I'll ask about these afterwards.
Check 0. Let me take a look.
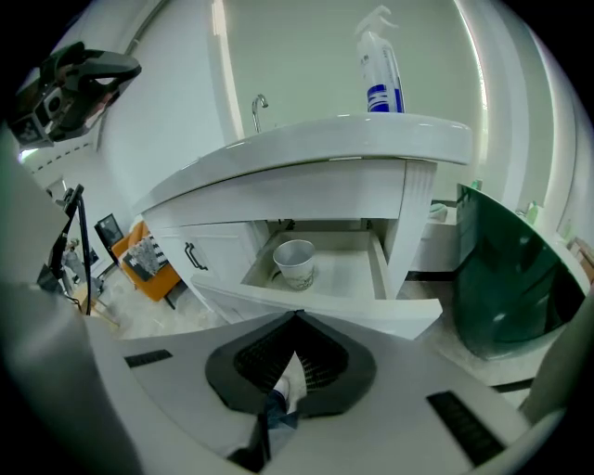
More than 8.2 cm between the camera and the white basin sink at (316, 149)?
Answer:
yes
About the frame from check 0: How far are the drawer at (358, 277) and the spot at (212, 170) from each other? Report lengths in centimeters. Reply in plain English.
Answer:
Around 35 cm, point to point.
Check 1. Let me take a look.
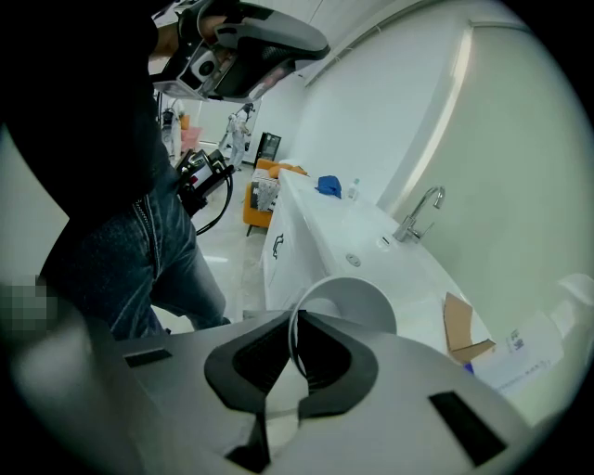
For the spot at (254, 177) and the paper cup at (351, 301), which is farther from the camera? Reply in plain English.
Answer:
The spot at (254, 177) is further.
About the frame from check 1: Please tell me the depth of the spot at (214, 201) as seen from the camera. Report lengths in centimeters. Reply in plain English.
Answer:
About 167 cm.
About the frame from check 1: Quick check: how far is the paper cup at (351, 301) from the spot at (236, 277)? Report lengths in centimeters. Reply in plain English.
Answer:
Straight line: 105 cm.
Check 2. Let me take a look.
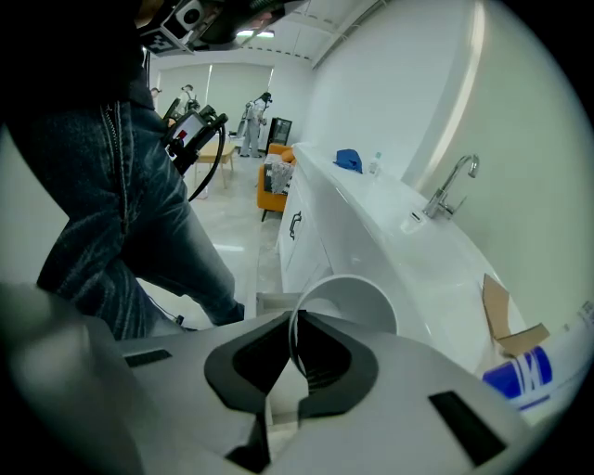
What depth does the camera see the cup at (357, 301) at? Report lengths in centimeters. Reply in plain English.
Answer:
That's 12 cm.
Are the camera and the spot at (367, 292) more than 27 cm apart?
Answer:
no
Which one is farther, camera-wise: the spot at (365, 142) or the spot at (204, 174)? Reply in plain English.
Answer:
Looks like the spot at (204, 174).
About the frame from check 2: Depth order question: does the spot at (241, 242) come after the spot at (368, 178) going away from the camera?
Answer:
yes
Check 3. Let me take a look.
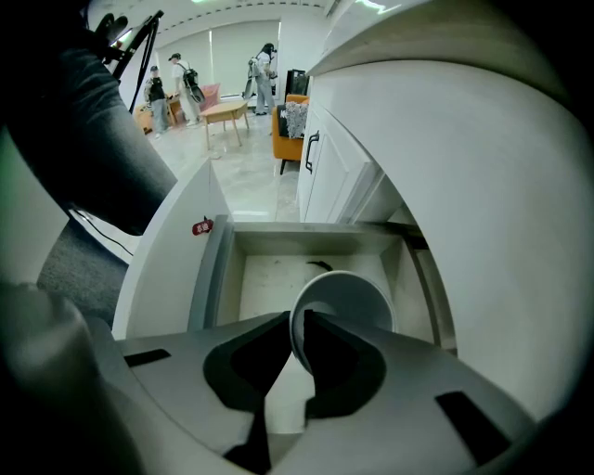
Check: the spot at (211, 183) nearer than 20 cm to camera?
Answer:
yes
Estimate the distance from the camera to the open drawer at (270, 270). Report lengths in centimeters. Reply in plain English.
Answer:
Maybe 19 cm.
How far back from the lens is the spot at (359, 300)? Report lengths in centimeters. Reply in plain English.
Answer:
That's 12 cm.
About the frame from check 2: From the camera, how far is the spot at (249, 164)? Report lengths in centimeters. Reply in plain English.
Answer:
The spot at (249, 164) sits about 253 cm away.
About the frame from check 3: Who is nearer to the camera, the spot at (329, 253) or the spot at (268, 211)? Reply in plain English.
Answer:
The closer one is the spot at (329, 253).
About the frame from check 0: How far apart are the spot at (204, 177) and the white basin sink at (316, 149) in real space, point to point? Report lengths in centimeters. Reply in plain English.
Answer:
About 20 cm.
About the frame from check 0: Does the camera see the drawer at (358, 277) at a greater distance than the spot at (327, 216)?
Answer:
yes
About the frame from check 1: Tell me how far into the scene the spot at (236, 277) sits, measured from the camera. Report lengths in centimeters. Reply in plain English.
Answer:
The depth is 101 cm.
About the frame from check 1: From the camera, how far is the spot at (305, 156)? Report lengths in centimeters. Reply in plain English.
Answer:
It's roughly 188 cm from the lens.
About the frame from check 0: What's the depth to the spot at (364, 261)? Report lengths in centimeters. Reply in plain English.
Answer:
It's 31 cm away.
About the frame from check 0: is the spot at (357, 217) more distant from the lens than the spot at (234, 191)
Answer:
no
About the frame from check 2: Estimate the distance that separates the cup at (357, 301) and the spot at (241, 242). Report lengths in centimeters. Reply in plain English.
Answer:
They're about 113 cm apart.
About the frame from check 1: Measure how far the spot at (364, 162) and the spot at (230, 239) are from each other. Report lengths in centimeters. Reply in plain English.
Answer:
Looks like 130 cm.
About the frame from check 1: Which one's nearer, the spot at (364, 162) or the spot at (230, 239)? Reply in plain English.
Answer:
The spot at (364, 162).
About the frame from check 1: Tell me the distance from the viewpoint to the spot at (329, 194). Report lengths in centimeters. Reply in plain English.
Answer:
The spot at (329, 194) sits about 71 cm away.
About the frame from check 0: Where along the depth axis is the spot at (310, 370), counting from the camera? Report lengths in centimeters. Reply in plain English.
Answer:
Approximately 8 cm.
